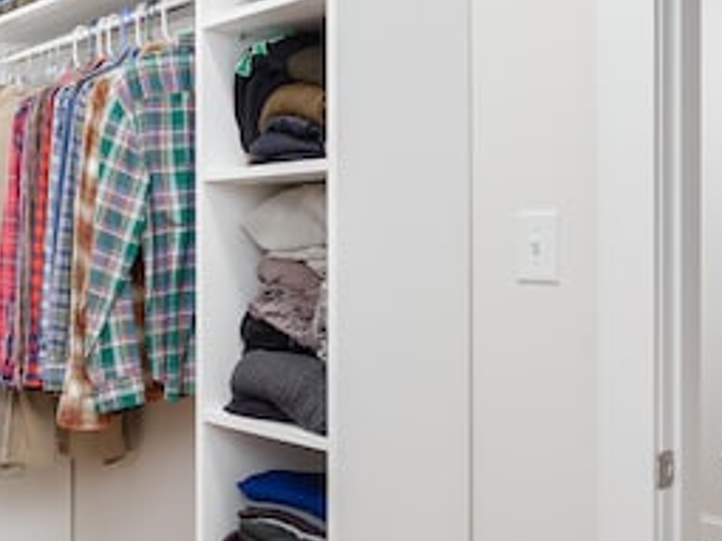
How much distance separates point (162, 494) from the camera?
2.60 meters

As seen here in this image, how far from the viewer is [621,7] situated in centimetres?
163

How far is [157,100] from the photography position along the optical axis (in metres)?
2.04

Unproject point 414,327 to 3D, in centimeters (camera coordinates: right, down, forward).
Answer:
(9, 10, 177)

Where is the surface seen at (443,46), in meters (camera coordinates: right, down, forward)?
(0.14, -0.40, 1.81)

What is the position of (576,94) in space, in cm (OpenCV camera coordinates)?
(34, -29, 171)

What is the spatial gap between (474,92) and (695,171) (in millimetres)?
401

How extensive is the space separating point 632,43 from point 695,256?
1.13ft

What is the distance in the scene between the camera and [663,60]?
5.31 ft

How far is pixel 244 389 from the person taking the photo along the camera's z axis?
1.81m

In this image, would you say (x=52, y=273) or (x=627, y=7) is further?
(x=52, y=273)

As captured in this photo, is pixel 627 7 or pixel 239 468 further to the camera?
pixel 239 468

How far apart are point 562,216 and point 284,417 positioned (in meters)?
0.58

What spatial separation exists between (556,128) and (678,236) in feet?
0.86

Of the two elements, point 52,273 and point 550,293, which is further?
point 52,273

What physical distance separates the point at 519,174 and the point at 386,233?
264 mm

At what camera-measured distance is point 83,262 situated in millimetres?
2011

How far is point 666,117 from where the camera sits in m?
1.62

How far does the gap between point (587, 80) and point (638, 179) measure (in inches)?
7.7

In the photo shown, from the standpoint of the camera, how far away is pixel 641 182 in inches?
63.7

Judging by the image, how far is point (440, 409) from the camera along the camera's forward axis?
1.81m
